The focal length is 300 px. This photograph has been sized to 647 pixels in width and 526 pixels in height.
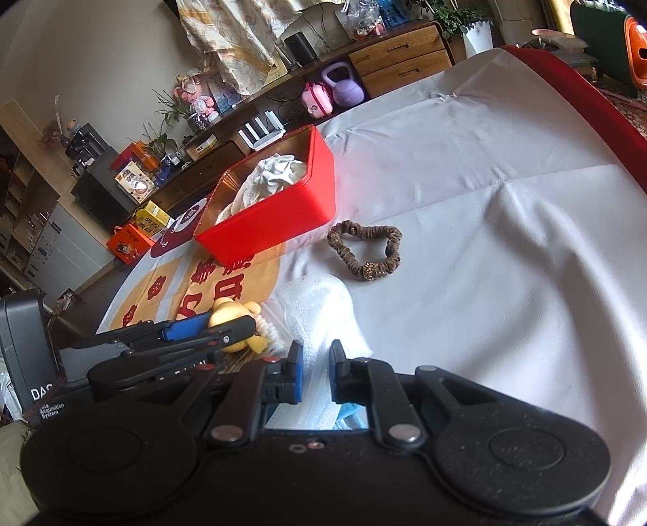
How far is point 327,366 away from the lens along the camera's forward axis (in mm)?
132

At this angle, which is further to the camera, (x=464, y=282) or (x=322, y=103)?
(x=322, y=103)

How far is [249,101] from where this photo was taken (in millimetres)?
1521

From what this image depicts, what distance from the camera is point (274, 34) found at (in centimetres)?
128.8

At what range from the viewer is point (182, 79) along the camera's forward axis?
1.56 meters

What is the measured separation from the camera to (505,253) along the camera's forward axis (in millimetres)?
202

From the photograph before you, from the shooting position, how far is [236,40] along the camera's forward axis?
1341 millimetres

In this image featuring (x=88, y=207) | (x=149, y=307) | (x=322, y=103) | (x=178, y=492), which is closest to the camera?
(x=178, y=492)

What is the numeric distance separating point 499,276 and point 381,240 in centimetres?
11.8

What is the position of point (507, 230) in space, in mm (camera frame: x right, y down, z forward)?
(156, -37, 209)

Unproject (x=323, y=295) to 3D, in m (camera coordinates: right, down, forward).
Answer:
(0.003, 0.010, 0.151)

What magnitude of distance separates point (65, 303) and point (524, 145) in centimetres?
518.8

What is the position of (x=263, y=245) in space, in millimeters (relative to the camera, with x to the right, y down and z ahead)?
(-68, -38, 376)

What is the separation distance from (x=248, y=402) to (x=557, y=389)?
6.90 inches

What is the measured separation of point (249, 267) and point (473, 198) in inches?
10.59

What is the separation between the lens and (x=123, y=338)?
0.21 meters

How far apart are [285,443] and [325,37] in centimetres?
202.8

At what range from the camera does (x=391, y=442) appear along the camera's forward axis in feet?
0.17

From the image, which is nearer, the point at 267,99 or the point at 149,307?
the point at 149,307

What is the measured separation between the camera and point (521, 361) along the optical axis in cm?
15.1

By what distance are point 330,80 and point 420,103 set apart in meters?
1.26

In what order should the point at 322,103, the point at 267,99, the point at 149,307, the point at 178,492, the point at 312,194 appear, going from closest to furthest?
the point at 178,492
the point at 312,194
the point at 149,307
the point at 322,103
the point at 267,99
